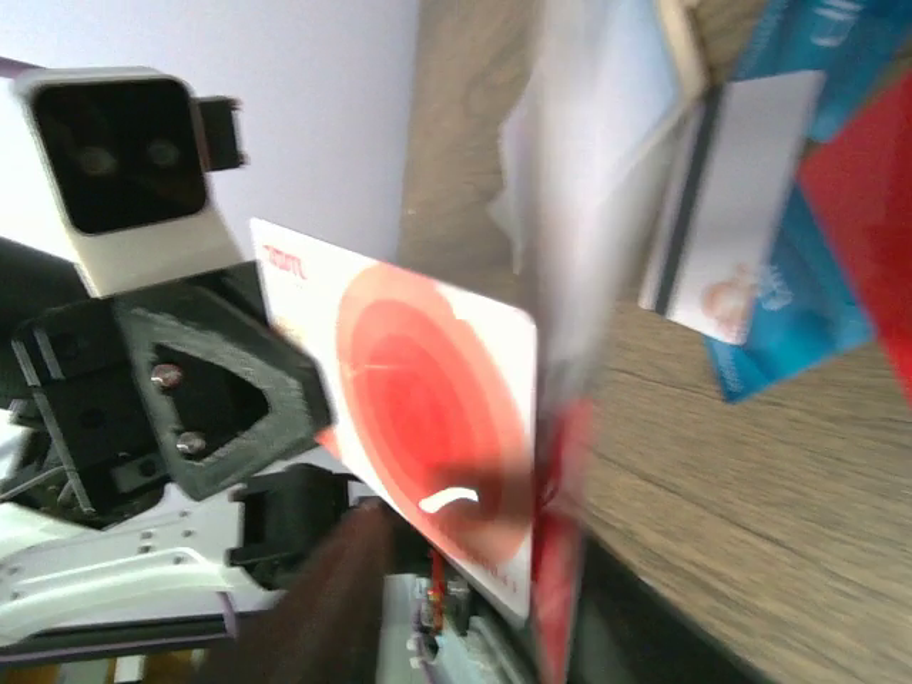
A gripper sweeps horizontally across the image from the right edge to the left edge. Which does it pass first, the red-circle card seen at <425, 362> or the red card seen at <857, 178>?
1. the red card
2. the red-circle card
1
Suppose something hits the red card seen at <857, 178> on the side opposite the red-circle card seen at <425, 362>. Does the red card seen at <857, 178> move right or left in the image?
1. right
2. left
2
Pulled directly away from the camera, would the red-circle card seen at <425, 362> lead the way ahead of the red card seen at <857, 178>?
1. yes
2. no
2
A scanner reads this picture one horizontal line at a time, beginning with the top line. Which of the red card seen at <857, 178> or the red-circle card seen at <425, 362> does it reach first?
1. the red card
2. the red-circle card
1
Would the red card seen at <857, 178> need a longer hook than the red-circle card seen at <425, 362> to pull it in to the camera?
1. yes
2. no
1
